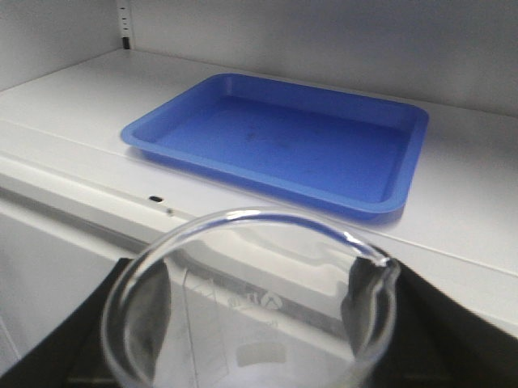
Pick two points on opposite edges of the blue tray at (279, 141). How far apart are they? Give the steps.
Actual size ≈ 32.2 cm
Edges: (144, 116), (414, 167)
Apparent size = sqrt((414 - 144)^2 + (167 - 116)^2) = 275 px
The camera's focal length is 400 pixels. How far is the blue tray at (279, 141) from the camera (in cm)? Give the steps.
Distance = focal length * actual size / apparent size = 400 * 32.2 / 275 = 46.8 cm
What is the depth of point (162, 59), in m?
0.79
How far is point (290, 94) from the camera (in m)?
0.60
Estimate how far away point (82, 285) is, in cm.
47.1
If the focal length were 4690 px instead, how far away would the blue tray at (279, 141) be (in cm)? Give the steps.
Distance = focal length * actual size / apparent size = 4690 * 32.2 / 275 = 549.2 cm
